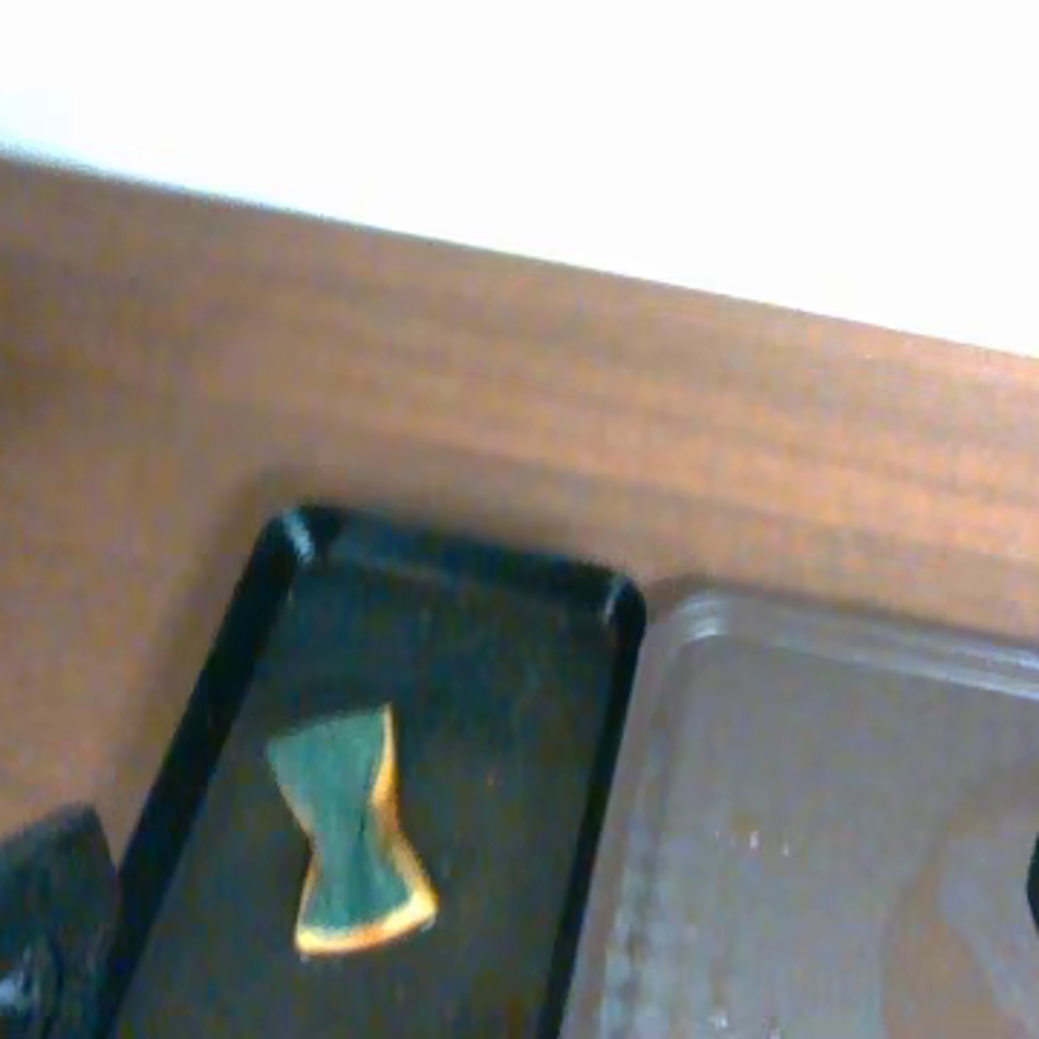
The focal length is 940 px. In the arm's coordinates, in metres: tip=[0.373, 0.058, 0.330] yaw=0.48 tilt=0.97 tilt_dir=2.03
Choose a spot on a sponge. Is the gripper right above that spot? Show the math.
Sponge: at (367, 896)
Going straight down, the gripper lands at: (543, 1002)
Offset right in the picture ~ -0.072 m
Offset up in the picture ~ 0.037 m
Picture right, in the arm's axes = (cos(yaw), sin(yaw)) = (cos(0.48), sin(0.48)) = (0.887, 0.462)
Picture up, in the arm's axes = (-sin(yaw), cos(yaw)) = (-0.462, 0.887)
Move = offset right * picture right + offset up * picture up = -0.072 * (0.887, 0.462) + 0.037 * (-0.462, 0.887) = (-0.081, 0.000) m
Target = tip + move = (0.373, 0.058) + (-0.081, 0.000) = (0.292, 0.058) m
Length of the move = sqrt((-0.081)**2 + 0.000**2) = 0.081 m
Lined up (within 0.02 m)? 0.081 >= 0.02, so no
